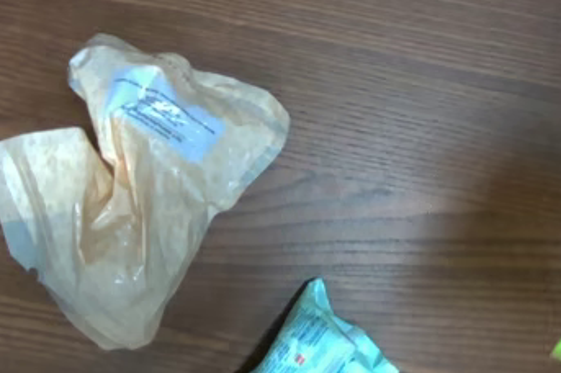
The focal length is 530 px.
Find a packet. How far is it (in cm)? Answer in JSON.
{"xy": [326, 364], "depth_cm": 34.2}
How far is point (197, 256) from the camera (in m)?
0.370
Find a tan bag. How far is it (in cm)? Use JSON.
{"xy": [105, 216], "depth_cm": 30.4}
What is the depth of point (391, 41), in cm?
36.8
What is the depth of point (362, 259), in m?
0.377
